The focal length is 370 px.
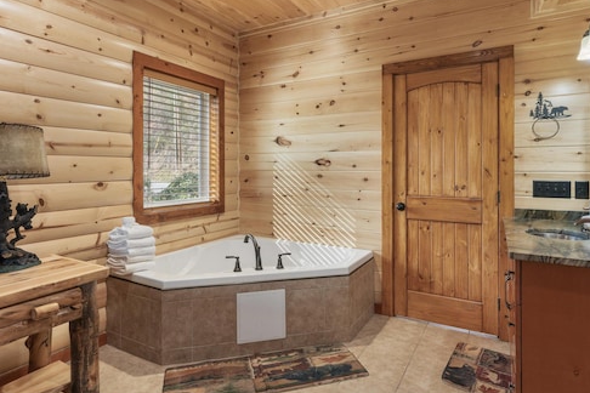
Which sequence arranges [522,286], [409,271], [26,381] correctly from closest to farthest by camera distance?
[522,286] < [26,381] < [409,271]

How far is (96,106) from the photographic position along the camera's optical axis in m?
2.49

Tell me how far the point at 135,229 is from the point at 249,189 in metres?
1.46

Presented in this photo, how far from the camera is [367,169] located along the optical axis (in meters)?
3.19

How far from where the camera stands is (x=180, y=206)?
10.7 feet

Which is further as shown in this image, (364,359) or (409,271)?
(409,271)

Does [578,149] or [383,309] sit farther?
[383,309]

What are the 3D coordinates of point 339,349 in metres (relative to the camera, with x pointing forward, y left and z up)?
(2.56, -0.30, -1.04)

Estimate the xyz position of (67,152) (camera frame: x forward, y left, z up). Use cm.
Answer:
(234, 146, 29)

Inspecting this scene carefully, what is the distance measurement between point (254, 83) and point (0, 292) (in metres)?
2.80

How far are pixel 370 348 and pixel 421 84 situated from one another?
2043 millimetres

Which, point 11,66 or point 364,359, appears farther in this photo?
point 364,359

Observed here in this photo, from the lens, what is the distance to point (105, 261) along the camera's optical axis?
103 inches

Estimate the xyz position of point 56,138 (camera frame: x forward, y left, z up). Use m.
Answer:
(2.28, 1.50, 0.36)

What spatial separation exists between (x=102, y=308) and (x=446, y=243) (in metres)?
2.60

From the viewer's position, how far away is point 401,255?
3.12m

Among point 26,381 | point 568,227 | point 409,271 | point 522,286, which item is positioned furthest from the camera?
point 409,271

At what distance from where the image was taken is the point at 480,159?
2.77 meters

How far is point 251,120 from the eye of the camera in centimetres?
376

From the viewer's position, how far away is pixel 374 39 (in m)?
3.09

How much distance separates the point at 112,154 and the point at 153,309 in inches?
44.3

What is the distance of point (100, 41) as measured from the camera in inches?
98.3

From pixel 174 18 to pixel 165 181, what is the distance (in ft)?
4.54
